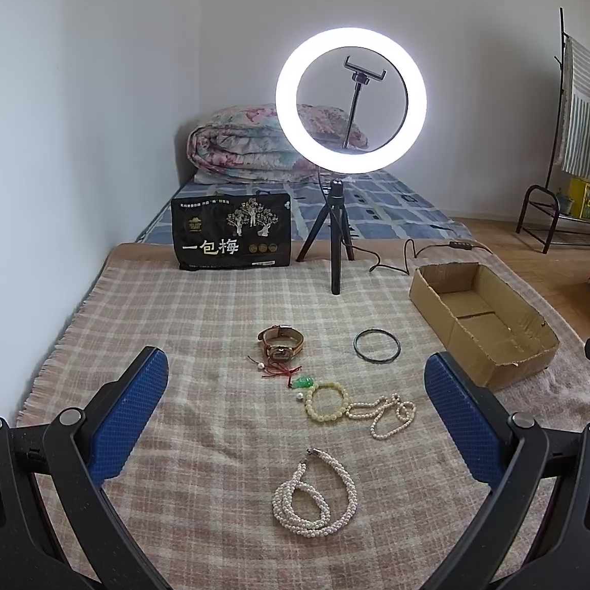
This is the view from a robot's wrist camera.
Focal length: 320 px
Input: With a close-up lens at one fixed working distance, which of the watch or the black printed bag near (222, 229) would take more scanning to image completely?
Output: the black printed bag
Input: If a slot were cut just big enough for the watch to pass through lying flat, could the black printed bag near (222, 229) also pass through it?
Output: no
